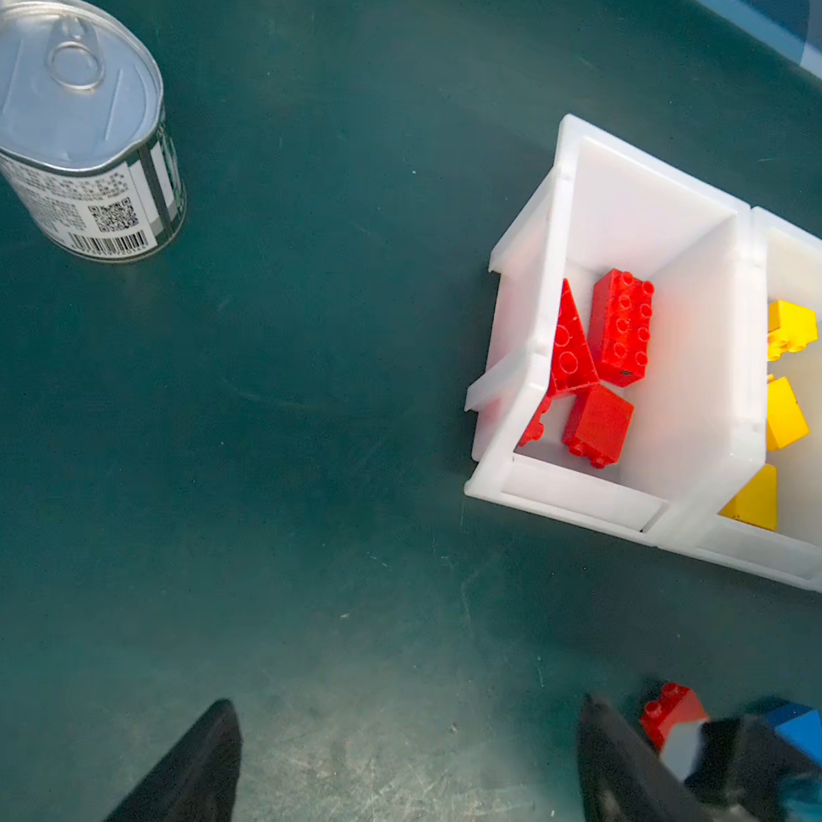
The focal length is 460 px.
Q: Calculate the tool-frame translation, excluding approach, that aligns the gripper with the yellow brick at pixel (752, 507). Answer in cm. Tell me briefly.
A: Shift 21.0 centimeters right and 7.0 centimeters down.
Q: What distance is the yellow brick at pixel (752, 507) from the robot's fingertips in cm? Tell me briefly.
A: About 27.7 centimeters from the yellow brick at pixel (752, 507).
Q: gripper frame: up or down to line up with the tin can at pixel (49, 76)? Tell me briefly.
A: Move the gripper up.
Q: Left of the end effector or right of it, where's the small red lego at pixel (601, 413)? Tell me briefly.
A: right
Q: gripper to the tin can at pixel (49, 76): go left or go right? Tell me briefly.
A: left
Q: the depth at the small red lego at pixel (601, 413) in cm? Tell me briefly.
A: Around 27.9 centimeters.
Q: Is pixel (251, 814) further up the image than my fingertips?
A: No.
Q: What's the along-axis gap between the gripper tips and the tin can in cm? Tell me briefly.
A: The tin can is 16.4 centimeters ahead.
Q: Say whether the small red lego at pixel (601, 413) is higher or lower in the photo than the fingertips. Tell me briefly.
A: The small red lego at pixel (601, 413) is higher in the photo.
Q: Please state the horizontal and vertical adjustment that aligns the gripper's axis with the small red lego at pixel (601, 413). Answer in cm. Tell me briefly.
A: The gripper should go 12.0 centimeters right and 2.4 centimeters down.
